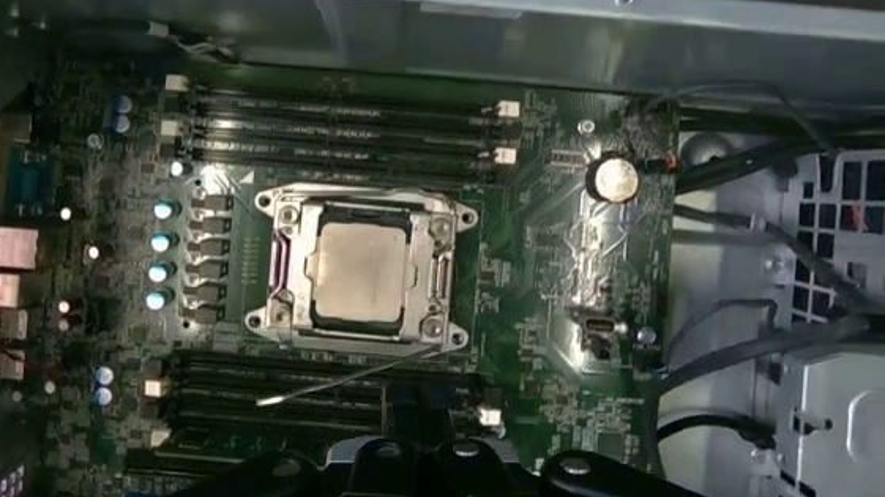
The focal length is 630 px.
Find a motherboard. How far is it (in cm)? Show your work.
Position in the image: (270, 243)
Edge pixels: (24, 295), (663, 319)
Span in pixels = √((663 − 24)² + (319 − 295)²) = 639 px
True span ≈ 29.3 cm
Depth = focal length × true span ÷ span in pixels = 630 × 29.3 ÷ 639 = 28.9 cm
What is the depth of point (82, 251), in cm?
29.3
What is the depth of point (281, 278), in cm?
28.9
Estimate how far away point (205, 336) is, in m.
0.293
